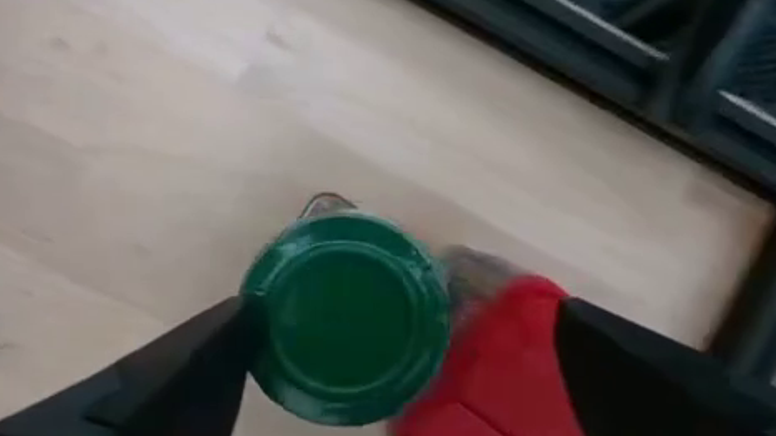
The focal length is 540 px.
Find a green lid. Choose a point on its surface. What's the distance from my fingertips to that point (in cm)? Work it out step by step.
Where the fingertips would meet: pixel (403, 317), depth ≈ 10.9 cm
Green lid: pixel (343, 283), depth ≈ 10.5 cm
Forward = object depth - fingertip depth = 10.5 - 10.9 = -0.4 cm
Right of the fingertips ≈ -1.2 cm
Down from the fingertips ≈ -0.7 cm
Total distance = √(forward² + right² + down²) = √((-0.4)² + (-1.2)² + (-0.7)²) = 1.4 cm
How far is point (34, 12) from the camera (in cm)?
19.9
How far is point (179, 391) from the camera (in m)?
0.072
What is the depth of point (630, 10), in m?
0.201
